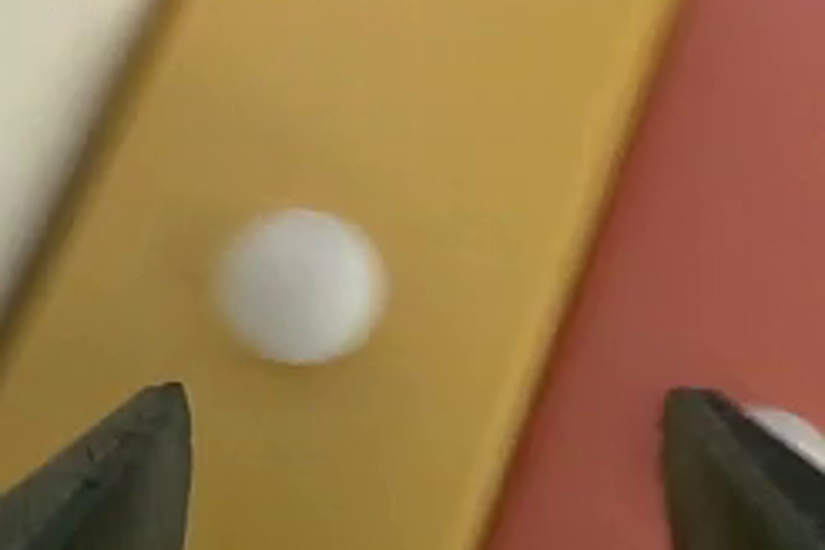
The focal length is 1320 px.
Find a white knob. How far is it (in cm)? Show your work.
Position in the image: (300, 283)
Endpoints: (219, 286), (383, 286)
Apparent size = 383 − 219 = 164 px
Real size ≈ 2.2 cm
Distance = focal length × real size ÷ apparent size = 1320 × 2.2 ÷ 164 = 17.7 cm
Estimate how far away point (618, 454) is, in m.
0.202
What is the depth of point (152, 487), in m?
0.128
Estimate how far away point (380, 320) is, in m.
0.181
